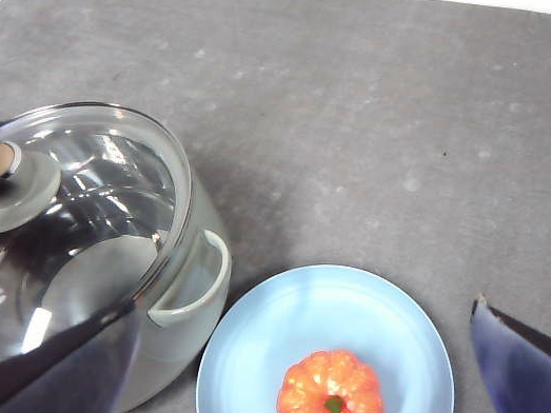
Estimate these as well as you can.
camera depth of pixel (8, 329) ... 0.402 m.
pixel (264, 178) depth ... 0.529 m.
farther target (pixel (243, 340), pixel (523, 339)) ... Pixel (243, 340).
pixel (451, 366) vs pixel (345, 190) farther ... Pixel (345, 190).
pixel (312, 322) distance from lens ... 0.418 m.
